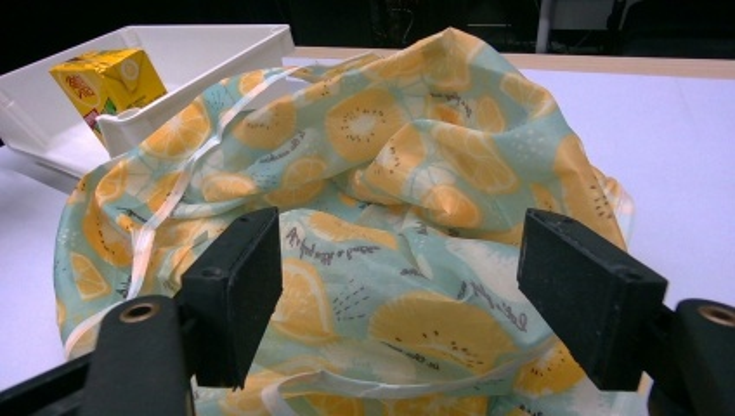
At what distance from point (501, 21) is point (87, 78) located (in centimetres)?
211.6

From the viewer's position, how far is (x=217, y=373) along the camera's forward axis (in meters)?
0.070

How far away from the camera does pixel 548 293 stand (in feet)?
0.277

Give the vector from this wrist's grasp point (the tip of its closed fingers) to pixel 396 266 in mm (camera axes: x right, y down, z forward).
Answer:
(1, 13, 17)

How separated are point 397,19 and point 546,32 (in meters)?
0.770

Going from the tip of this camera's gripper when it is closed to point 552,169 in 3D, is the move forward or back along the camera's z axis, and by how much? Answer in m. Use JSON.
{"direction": "forward", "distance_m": 0.020}

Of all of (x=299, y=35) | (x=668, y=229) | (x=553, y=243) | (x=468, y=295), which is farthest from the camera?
(x=299, y=35)

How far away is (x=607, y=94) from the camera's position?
0.330m

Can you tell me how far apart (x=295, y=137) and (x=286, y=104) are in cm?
2.2

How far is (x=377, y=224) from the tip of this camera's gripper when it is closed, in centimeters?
13.6

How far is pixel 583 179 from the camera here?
126 mm

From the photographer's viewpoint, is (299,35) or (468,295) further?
(299,35)

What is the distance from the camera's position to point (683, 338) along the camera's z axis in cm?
5.8

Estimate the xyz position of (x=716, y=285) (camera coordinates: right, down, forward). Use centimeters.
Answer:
(17.2, 3.8, 18.4)

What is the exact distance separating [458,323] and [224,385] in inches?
2.61

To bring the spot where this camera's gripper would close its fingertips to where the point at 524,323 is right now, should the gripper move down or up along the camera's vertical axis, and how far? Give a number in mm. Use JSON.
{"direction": "down", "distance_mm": 28}

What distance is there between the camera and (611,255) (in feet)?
0.237

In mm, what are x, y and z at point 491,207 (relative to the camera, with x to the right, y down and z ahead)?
(58, 0, 176)

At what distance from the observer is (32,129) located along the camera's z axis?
16.79 inches

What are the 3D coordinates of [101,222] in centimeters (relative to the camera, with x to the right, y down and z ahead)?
(-15.6, 0.9, 22.0)

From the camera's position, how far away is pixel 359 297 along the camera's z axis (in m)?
0.131

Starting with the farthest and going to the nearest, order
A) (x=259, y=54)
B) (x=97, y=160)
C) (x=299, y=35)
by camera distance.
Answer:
(x=299, y=35)
(x=97, y=160)
(x=259, y=54)

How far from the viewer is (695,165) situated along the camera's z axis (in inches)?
9.75

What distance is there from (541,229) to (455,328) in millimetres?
41

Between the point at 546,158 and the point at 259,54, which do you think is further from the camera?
the point at 259,54

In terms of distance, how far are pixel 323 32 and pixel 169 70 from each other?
1.209 meters

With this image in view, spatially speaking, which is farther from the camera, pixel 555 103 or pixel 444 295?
pixel 555 103
